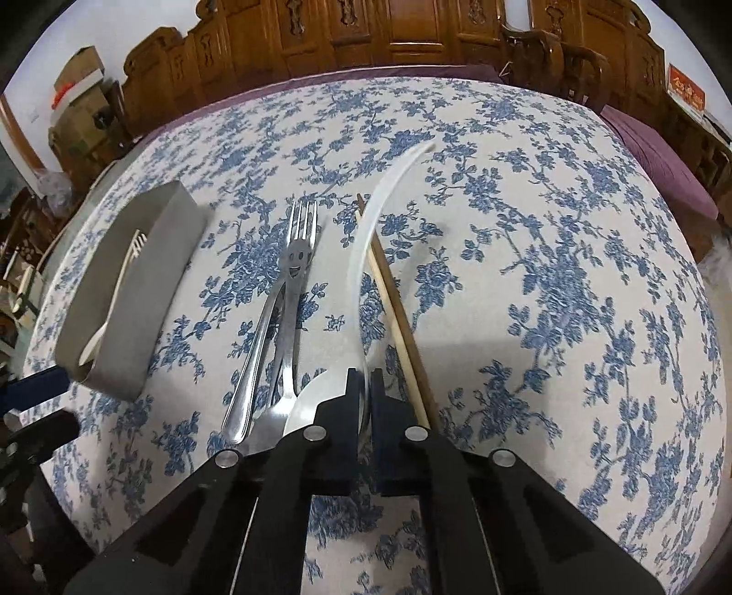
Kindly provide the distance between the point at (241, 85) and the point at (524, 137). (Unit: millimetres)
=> 1297mm
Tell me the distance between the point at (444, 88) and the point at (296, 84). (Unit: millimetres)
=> 757mm
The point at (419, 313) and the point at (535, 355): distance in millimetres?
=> 77mm
